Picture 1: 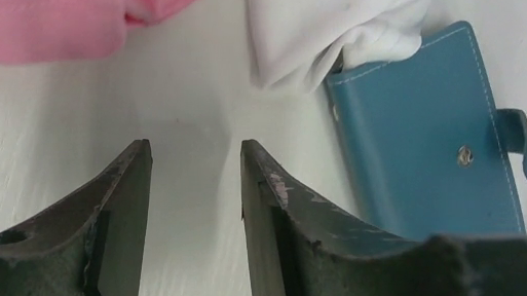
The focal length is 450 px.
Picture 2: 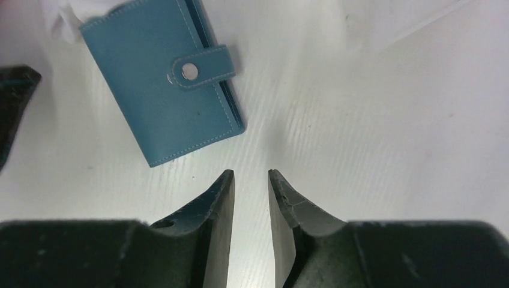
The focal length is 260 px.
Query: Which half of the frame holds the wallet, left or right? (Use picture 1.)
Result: right
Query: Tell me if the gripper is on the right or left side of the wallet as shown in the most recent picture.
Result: right
